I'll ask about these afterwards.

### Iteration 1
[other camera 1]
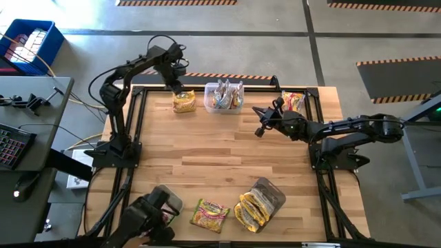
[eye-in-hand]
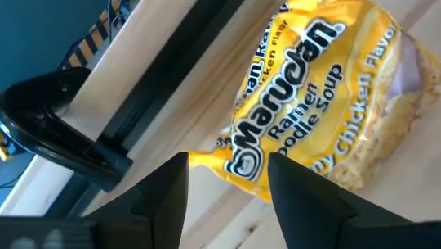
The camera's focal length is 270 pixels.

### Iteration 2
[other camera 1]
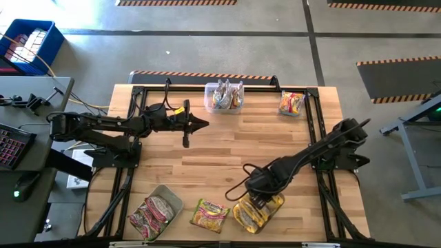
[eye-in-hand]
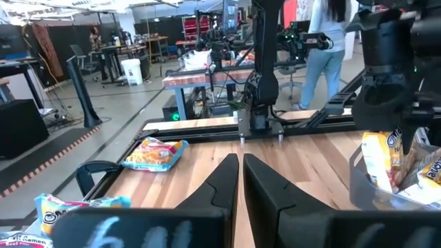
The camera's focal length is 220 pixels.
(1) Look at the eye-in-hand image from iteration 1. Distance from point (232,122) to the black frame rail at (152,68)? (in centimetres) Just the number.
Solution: 5.6
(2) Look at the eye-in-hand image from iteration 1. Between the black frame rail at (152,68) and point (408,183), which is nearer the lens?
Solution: black frame rail at (152,68)
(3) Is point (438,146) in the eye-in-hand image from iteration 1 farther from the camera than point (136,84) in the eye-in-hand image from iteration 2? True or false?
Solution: False.
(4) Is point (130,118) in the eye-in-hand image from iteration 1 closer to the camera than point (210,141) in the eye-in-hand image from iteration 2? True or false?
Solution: True.
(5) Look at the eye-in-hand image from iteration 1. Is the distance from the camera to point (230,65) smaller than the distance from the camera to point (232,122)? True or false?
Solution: False.
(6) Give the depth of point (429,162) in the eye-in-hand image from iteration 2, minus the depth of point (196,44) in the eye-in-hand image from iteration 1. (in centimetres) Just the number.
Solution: 18.1
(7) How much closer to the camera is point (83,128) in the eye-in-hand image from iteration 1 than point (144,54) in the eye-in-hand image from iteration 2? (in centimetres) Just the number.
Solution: 542.7
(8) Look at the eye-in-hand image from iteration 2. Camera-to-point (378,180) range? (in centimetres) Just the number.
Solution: 33.3
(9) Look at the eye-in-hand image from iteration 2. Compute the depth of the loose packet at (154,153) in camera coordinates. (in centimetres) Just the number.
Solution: 54.7
